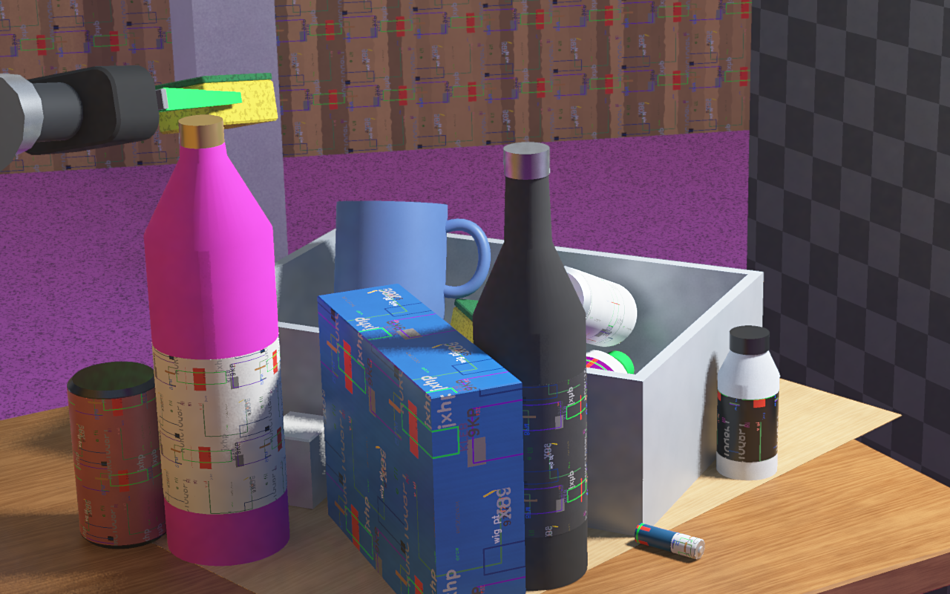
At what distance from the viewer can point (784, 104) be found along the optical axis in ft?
6.651

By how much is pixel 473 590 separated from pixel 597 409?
0.191m

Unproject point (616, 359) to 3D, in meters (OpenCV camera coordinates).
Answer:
(0.115, 0.051, 1.722)

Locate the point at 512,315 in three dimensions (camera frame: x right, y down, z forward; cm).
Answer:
(2.4, 1.2, 138.2)

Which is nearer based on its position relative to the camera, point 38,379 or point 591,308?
point 591,308

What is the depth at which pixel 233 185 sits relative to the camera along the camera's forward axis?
1429 millimetres

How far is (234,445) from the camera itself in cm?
146.0

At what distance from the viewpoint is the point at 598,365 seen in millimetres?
1666

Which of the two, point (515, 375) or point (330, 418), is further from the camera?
point (330, 418)

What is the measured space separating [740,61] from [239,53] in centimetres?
148.6

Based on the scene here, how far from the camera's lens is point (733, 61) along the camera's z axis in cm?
502.3

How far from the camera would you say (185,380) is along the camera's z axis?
144.5cm

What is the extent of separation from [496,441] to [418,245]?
38.0cm

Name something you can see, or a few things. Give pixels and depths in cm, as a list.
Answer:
- battery [669,540]: 148.4 cm
- box [421,446]: 134.6 cm

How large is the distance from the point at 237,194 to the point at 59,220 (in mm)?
3158

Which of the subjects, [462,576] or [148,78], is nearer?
[462,576]

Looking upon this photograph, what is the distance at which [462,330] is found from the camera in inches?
66.99

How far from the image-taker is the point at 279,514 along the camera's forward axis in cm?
150.2
